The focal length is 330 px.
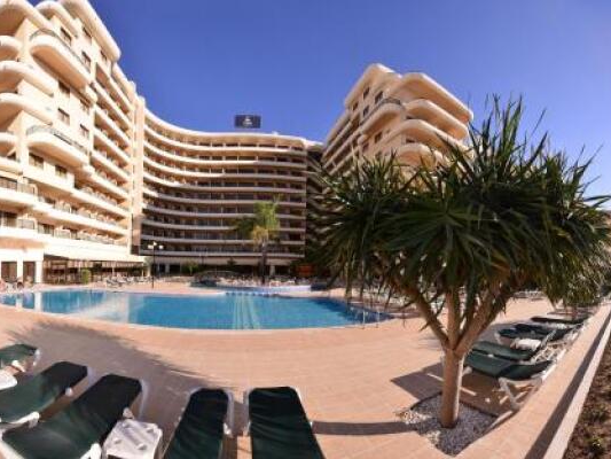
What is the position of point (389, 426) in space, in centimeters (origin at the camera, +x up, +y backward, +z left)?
(-342, -588, -144)

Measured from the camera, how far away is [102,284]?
3271 cm

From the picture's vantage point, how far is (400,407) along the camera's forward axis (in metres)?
6.61

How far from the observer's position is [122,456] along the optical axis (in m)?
4.13

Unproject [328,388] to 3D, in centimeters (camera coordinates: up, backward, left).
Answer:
(-357, -755, -50)

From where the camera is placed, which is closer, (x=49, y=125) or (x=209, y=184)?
(x=49, y=125)

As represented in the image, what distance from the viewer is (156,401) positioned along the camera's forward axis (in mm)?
6562

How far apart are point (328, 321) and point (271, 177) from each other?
45847 mm

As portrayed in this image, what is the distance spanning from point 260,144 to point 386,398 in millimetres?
61919

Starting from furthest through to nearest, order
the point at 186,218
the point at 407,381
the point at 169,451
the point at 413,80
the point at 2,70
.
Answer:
the point at 186,218 → the point at 413,80 → the point at 2,70 → the point at 407,381 → the point at 169,451

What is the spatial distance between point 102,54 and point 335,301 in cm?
3968

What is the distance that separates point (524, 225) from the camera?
14.7 feet

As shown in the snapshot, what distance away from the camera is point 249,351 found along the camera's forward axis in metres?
10.2

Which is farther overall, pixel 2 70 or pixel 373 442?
pixel 2 70

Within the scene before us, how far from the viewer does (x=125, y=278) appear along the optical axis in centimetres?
3769

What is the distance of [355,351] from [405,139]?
30.8 metres

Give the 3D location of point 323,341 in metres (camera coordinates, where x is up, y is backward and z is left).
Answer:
(-3.87, -11.63, -0.61)

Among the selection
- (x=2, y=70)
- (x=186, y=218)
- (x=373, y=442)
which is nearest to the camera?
(x=373, y=442)

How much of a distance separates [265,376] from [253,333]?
13.3 feet

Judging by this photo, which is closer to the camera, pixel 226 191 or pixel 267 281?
pixel 267 281

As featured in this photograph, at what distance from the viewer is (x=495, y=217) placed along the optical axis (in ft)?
14.7

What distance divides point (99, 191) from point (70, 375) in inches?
1554

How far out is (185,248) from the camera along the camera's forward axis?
58162mm
